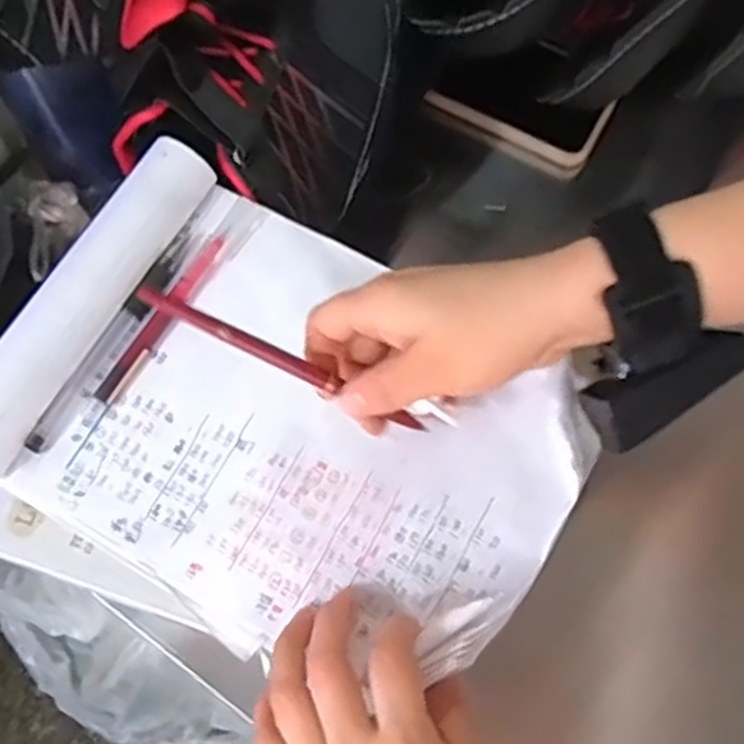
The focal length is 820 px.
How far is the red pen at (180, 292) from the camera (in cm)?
41.9
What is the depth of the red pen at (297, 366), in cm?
36.6
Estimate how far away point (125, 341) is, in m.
0.408
